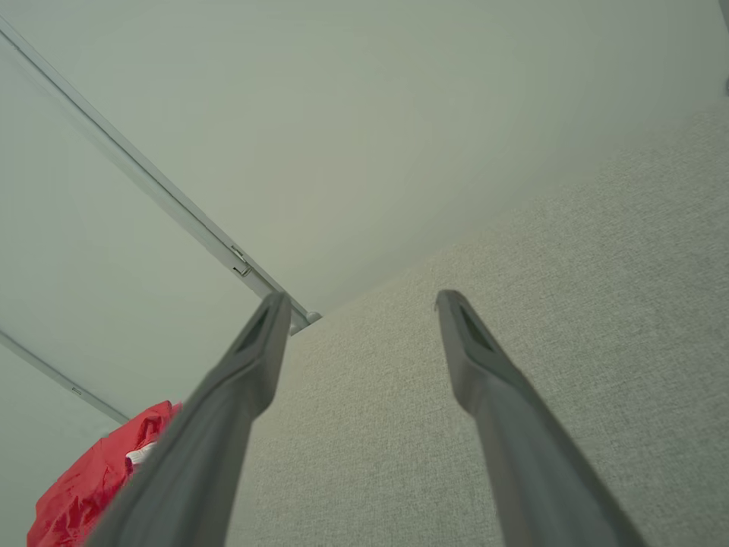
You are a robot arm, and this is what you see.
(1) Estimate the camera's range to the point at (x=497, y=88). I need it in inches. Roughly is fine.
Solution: About 23 in
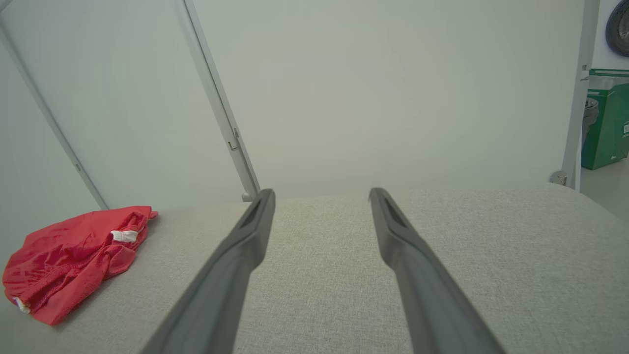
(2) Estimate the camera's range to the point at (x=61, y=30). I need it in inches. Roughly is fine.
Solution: About 32 in
